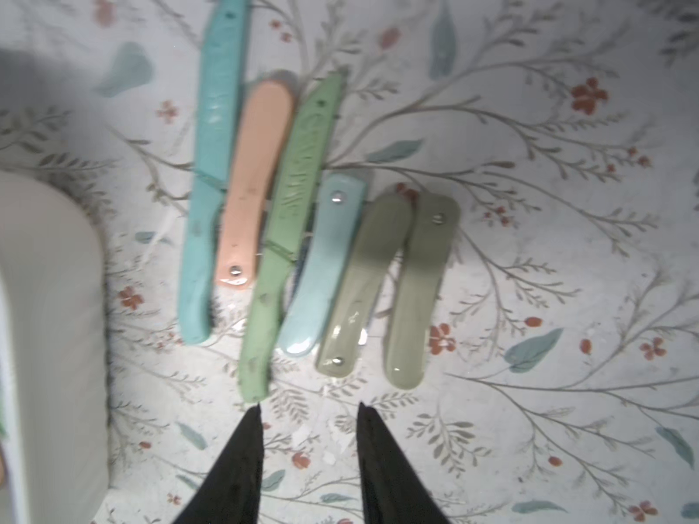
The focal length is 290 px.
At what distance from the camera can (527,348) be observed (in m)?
0.175

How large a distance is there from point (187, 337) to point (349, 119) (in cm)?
14.2

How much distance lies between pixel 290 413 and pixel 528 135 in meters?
0.191

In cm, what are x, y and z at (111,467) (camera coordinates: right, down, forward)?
(-16.9, 13.6, 19.1)

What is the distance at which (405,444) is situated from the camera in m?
0.189

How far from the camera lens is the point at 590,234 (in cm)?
16.1

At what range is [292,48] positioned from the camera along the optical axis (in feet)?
0.444

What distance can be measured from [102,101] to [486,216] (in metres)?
0.204

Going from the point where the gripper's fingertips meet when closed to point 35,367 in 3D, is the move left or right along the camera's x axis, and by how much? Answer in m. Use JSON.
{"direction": "left", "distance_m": 0.123}

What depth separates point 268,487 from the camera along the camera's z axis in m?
0.195

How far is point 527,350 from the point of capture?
176 millimetres

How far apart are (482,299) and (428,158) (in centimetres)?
7.6

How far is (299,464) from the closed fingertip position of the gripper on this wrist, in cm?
12.3

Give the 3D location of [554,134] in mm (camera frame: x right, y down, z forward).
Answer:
(94, -56, 149)

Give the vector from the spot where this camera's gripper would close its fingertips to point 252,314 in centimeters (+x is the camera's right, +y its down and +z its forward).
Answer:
(-4.4, -2.2, 6.3)

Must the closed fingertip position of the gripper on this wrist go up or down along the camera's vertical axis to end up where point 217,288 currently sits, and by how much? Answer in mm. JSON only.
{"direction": "up", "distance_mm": 35}

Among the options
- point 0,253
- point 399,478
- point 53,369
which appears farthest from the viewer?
point 53,369

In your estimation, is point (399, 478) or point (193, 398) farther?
point (193, 398)

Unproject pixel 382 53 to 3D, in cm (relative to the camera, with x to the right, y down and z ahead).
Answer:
(1.4, -9.0, 13.8)

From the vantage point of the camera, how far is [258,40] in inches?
5.27

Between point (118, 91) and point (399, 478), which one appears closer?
point (399, 478)

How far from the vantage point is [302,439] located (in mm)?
187

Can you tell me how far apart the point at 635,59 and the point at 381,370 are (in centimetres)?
18.1

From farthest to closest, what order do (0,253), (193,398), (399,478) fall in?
(193,398) > (0,253) > (399,478)

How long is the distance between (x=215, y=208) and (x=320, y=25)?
95mm

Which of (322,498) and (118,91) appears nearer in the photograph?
(118,91)

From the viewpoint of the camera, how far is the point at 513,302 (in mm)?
169
